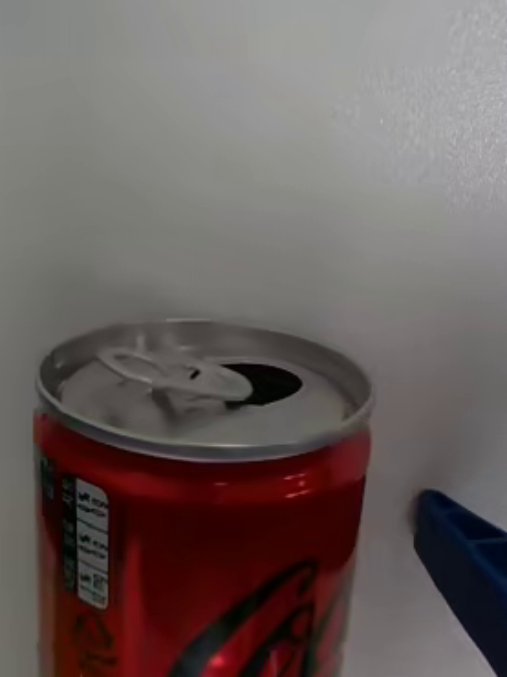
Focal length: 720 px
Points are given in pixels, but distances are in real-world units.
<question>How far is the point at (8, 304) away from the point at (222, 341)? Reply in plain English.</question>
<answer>They're about 4.5 centimeters apart.</answer>
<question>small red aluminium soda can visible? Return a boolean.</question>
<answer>true</answer>
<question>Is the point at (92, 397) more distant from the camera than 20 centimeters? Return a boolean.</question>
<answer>false</answer>
